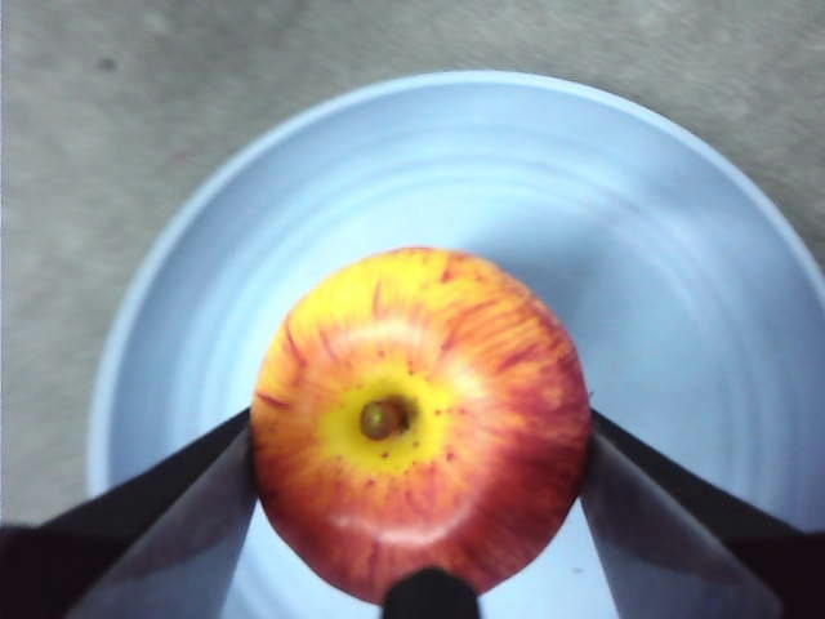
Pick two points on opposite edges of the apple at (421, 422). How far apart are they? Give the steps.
Actual size ≈ 6.4 cm
Opposite edges: (253, 438), (588, 407)
Size in the image = sqrt((588 - 253)^2 + (438 - 407)^2) = 336 px
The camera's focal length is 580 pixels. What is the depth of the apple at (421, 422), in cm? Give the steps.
Depth = focal length * actual size / size in the image = 580 * 6.4 / 336 = 11.0 cm
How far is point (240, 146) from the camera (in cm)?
19.0
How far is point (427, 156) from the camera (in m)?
0.177
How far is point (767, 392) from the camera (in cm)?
16.9
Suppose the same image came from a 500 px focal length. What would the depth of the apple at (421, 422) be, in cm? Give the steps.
Depth = focal length * actual size / size in the image = 500 * 6.4 / 336 = 9.5 cm
